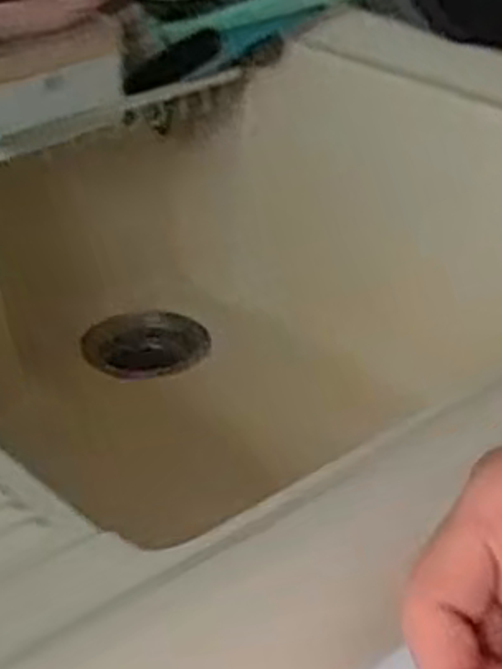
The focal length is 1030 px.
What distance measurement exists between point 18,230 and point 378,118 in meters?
0.31

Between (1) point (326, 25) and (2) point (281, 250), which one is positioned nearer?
(1) point (326, 25)

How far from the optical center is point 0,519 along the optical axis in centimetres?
38.4

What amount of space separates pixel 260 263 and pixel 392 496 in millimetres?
590

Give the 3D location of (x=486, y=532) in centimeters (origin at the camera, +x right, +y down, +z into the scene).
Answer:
(6.1, 5.2, 26.9)

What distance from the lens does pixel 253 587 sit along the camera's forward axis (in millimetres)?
324

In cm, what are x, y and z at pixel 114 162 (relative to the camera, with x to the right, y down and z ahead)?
(-10.7, -13.2, 82.2)

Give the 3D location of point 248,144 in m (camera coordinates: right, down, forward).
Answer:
(-0.003, -0.151, 0.864)

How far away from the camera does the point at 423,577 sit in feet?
0.89

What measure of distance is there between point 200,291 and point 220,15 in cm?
22.3

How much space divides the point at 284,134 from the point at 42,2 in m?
0.22

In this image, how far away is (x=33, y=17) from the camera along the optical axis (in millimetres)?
760

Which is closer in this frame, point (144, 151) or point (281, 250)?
point (144, 151)

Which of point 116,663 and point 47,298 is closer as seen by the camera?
point 116,663

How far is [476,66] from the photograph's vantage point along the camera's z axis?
765 mm

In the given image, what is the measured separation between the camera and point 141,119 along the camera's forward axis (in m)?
0.81

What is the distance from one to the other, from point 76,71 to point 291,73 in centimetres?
17.3

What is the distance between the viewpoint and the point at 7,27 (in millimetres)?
746

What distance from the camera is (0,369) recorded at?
2.832 feet

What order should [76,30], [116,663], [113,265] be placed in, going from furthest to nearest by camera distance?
[113,265]
[76,30]
[116,663]

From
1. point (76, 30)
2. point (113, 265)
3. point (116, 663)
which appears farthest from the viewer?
point (113, 265)

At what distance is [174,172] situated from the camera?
33.56 inches

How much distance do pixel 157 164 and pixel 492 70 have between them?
0.26m
